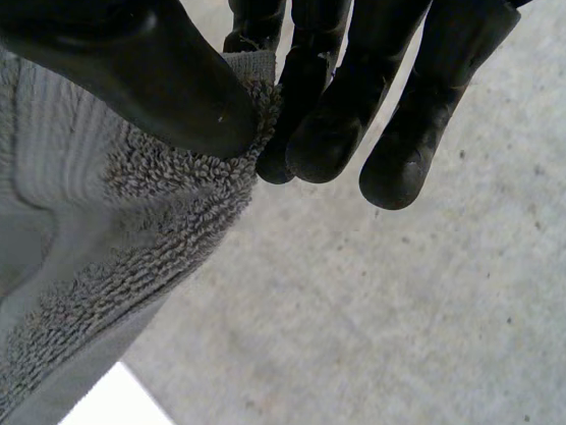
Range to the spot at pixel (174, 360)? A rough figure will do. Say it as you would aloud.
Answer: Sixty-two centimetres.
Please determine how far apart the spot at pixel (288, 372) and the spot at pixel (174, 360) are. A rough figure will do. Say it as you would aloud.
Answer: Eighteen centimetres.
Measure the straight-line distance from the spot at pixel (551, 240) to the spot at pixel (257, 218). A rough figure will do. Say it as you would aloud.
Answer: Forty-three centimetres.
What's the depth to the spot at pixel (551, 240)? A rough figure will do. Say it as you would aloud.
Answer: Sixty centimetres.
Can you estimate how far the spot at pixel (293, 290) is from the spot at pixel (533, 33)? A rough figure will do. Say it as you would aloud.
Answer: Fifty-five centimetres.
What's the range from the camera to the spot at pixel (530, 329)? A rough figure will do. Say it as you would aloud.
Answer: Fifty-nine centimetres.
